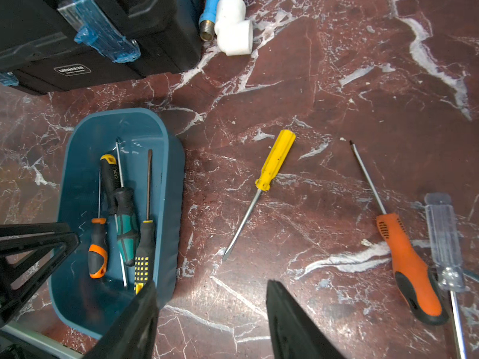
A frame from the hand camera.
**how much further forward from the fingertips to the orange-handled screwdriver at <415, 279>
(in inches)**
2.0

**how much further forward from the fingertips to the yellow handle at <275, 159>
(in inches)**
5.7

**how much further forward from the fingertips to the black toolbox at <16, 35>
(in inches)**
8.9

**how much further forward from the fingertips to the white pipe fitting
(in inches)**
8.9

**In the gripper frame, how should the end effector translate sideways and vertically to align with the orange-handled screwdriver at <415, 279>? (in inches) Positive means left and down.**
[-6.6, 2.2]

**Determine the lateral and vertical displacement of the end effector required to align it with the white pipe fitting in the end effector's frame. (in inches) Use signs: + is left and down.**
[-1.0, -5.0]

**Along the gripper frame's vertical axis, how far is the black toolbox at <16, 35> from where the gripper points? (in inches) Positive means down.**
-4.8

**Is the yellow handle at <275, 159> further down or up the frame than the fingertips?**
up

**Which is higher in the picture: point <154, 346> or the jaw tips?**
the jaw tips

